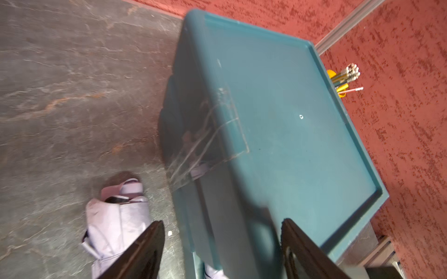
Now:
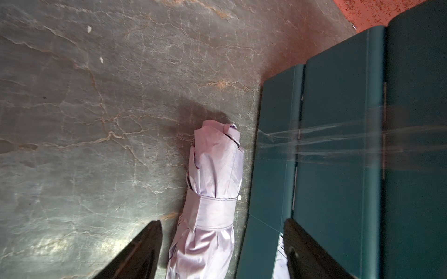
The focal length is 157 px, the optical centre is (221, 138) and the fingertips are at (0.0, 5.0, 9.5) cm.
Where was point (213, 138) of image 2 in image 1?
[94, 209]
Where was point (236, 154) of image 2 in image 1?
[122, 209]
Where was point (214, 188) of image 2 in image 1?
[109, 248]
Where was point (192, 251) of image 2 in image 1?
out of view
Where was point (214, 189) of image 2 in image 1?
[110, 249]
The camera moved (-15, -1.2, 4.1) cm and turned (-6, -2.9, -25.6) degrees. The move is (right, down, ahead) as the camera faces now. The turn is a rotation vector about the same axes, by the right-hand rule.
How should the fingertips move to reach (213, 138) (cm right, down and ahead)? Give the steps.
In image 1: (94, 209)
Lens distortion: small
Without the rotation = (94, 209) rotated by (6, 2.9, 25.6) degrees = (96, 133)
Disparity in x = 96 - 213 = -117 px
Pixels from centre = 96 - 221 = -125 px
Depth = (focal length · move right - pixels from centre · move ahead) / disparity = (157 · (-15) - (-125) · 4.1) / (-117) = (-2355 - (-512.5)) / (-117) = -1842.5 / (-117) = 15.7 cm
Right of the camera = (x - centre x) · depth / focal length = (213 - 221) · 15.7 / 157 = -0.8 cm
Down from the camera = (y - centre y) · depth / focal length = (138 - 138) · 15.7 / 157 = 0.0 cm
From the fingertips = (right, down, depth) - fingertips = (-0.8, 0.0, 15.7) - (0.0, 5.0, 9.5) = (-0.8, -5.0, 6.2) cm
Would the fingertips close on that exact spot? no
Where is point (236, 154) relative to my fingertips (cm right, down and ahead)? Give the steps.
In image 1: (122, 209)
Lens distortion: small
Without the rotation = (122, 209) rotated by (6, 2.9, 25.6) degrees = (119, 144)
Disparity in x = 119 - 236 = -117 px
Pixels from centre = 119 - 221 = -102 px
Depth = (focal length · move right - pixels from centre · move ahead) / disparity = (157 · (-15) - (-102) · 4.1) / (-117) = (-2355 - (-418.2)) / (-117) = -1936.8 / (-117) = 16.6 cm
Right of the camera = (x - centre x) · depth / focal length = (236 - 221) · 16.6 / 157 = 1.6 cm
Down from the camera = (y - centre y) · depth / focal length = (154 - 138) · 16.6 / 157 = 1.7 cm
From the fingertips = (right, down, depth) - fingertips = (1.6, 1.7, 16.6) - (0.0, 5.0, 9.5) = (1.6, -3.3, 7.1) cm
Would the fingertips close on that exact spot? no
